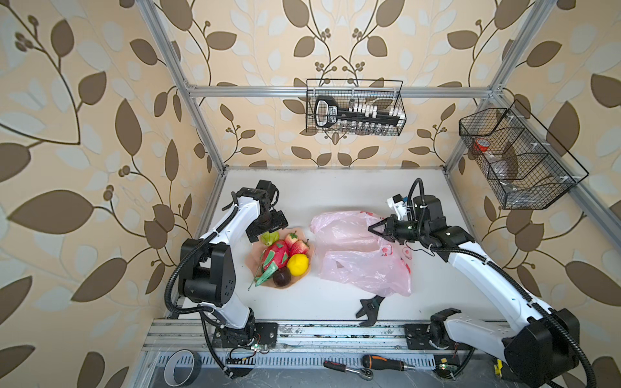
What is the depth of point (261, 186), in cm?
73.6
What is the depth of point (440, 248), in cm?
56.5
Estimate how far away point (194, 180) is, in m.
1.036
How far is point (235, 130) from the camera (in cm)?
109.6
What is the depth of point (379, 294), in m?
0.821
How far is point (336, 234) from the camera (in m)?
0.977
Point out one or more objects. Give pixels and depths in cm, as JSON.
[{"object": "yellow lemon", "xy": [298, 264], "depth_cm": 82.6}, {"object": "black socket set holder", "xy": [328, 113], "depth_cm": 85.5}, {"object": "dark purple mangosteen", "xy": [281, 277], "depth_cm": 78.4}]
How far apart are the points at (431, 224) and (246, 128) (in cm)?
87.0
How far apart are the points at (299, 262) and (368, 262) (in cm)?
24.9
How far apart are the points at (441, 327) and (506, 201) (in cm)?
39.4
